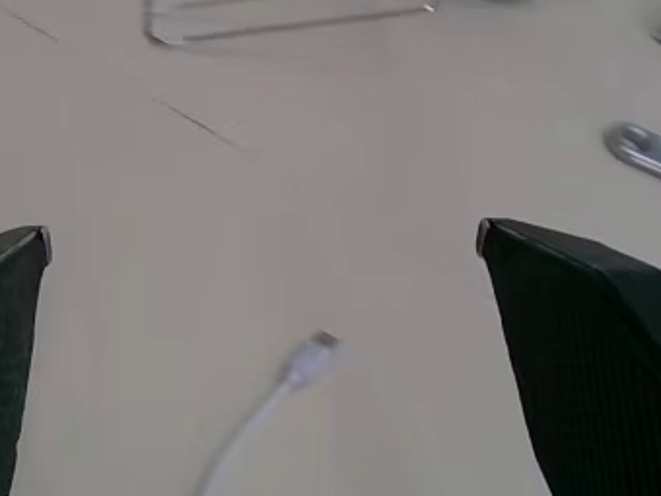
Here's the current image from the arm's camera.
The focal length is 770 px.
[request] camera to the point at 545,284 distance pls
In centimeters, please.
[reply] About 8.9cm
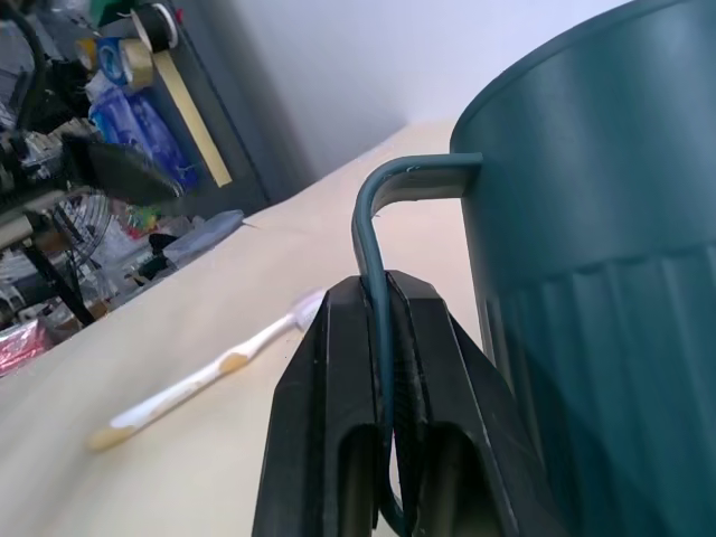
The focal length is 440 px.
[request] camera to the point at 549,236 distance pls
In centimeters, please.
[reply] About 8.4cm
